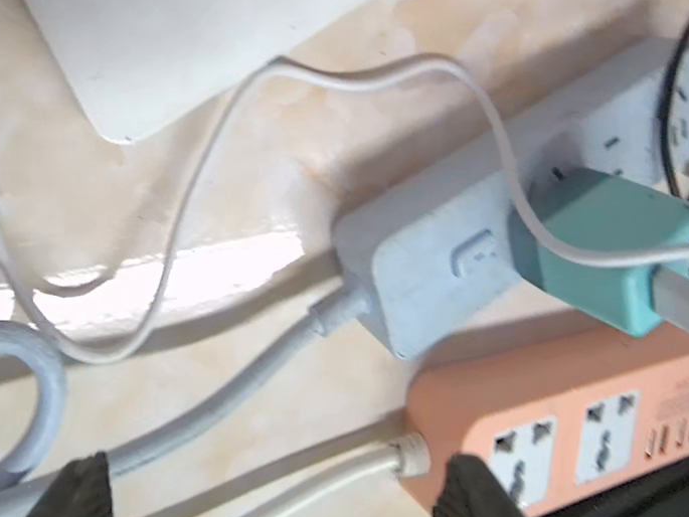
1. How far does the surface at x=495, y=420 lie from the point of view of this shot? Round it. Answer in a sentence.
The surface at x=495, y=420 sits about 0.26 m away.
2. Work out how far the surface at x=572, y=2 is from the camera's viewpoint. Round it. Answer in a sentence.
I'd say 0.26 m.
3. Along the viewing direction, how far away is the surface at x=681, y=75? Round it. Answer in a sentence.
The surface at x=681, y=75 sits about 0.27 m away.
